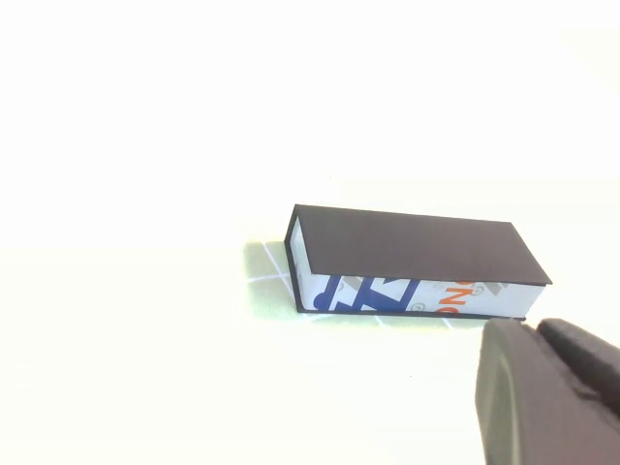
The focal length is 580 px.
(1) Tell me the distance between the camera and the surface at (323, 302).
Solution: 37.4 centimeters or so.
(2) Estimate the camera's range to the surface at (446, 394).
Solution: It's about 36.1 centimeters away.
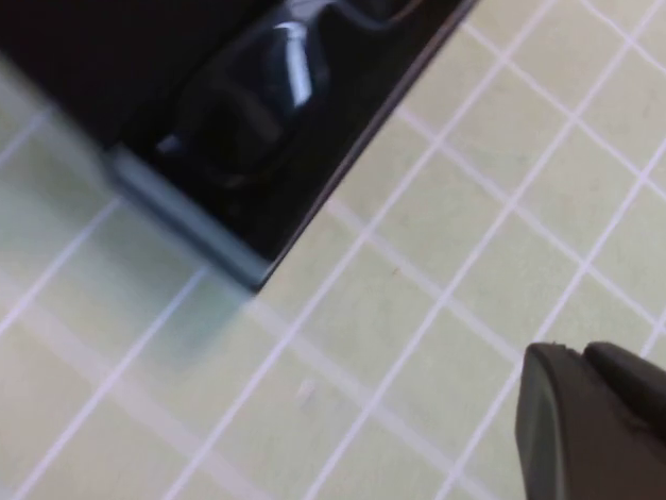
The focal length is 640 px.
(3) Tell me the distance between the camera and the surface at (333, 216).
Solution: 25.8 centimeters or so.
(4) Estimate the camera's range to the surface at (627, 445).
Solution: It's about 8.0 centimeters away.
